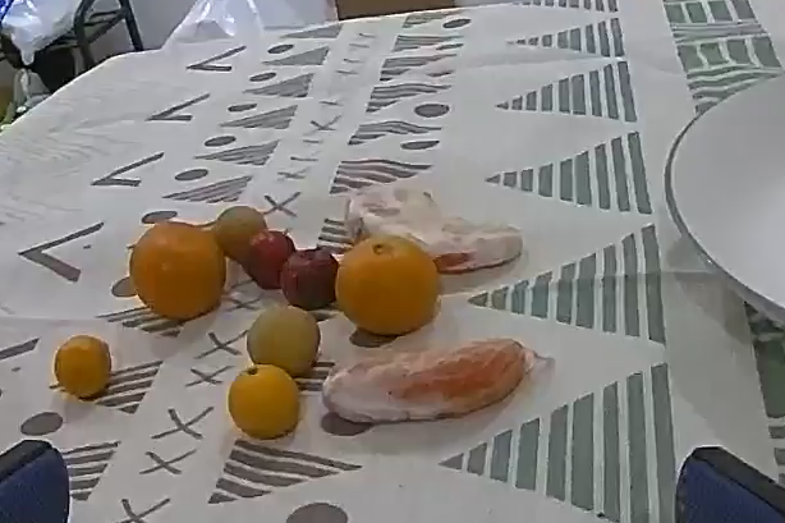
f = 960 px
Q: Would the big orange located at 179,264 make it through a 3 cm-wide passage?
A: No.
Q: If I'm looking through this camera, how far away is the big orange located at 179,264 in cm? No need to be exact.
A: 38 cm.
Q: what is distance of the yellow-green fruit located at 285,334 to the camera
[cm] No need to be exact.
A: 34 cm.
